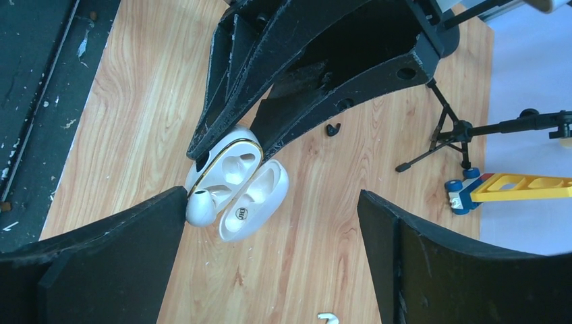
the white charging case near (249, 212) span across:
2.0 centimetres
distance between the white charging case near (249, 212) and the white earbud near (201, 215):
2.4 centimetres
the white earbud near (201, 215) grip opening:
1.4 centimetres
distance from camera to the white charging case near (249, 212):
15.2 centimetres
